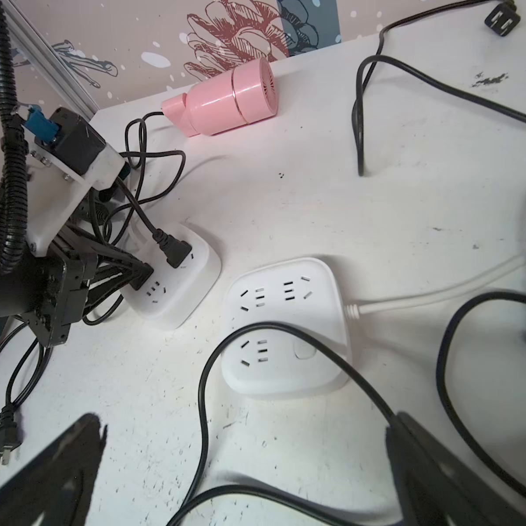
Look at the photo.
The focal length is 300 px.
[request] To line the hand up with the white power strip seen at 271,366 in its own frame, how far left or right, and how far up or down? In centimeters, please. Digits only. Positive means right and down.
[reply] 1.8, 7.1
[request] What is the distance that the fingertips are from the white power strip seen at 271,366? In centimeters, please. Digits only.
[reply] 12.1
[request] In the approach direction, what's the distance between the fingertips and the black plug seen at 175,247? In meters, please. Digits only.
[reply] 0.214
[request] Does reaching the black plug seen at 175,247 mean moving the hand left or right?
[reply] left
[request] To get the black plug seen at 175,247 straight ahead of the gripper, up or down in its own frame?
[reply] down
